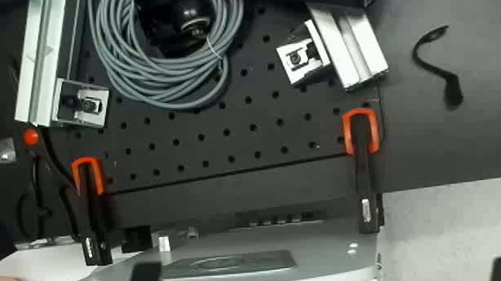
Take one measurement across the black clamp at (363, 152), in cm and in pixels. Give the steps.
Physical size ≈ 11.0 cm
Opposite edges: (358, 108), (373, 233)
Size in pixels = √((373 − 358)² + (233 − 108)²) = 126 px
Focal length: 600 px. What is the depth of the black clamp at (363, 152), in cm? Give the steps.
Distance from the camera = focal length × physical size / size in pixels = 600 × 11.0 / 126 = 52.4 cm
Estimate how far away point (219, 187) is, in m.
0.58
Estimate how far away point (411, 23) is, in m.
0.52
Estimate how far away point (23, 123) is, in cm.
63.1
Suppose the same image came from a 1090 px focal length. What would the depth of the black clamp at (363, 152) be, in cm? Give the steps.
Distance from the camera = focal length × physical size / size in pixels = 1090 × 11.0 / 126 = 95.2 cm
